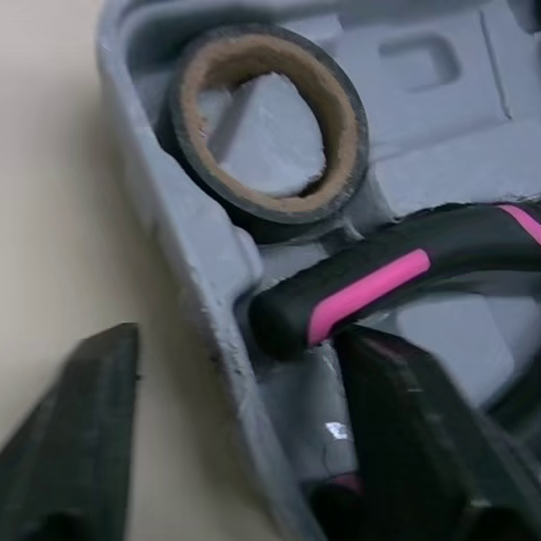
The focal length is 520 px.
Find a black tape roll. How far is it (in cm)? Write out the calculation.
Pixel: (230, 56)
Opposite edges: (192, 44), (344, 206)
Span in the image = √((344 - 192)² + (206 - 44)²) = 222 px
True span ≈ 4.2 cm
Distance from the camera = focal length · true span / span in the image = 520 · 4.2 / 222 = 9.8 cm
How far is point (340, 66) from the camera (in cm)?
11.2
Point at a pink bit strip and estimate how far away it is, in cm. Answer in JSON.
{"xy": [412, 265], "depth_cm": 9.7}
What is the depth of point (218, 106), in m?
0.104
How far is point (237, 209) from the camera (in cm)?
9.5
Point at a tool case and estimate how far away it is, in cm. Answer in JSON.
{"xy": [495, 99], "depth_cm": 12.5}
